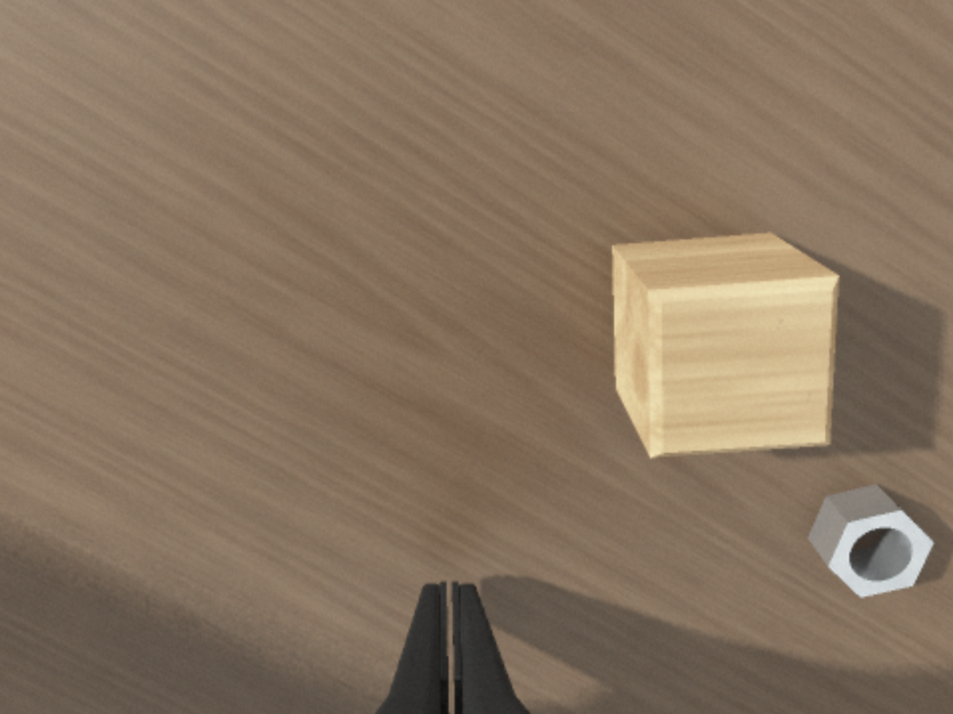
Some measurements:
Prompt: In a straight line, how far is the surface at 864,328 from the fingertips (inches)? Roughly is fine. Leave out the unit.
Response: 3

Prompt: How far do I shift left or right to line up with the surface at 615,565 (inches)? Roughly is fine. Leave out the unit. Count right as positive.
Response: 1

Prompt: Fingertips to the cube, what's the distance (inches)? Roughly is fine. Leave out the unit.
Response: 2

Prompt: Tell me whether the nut sits left of the fingers. Write 1 for yes and 0 for no.
Response: 0

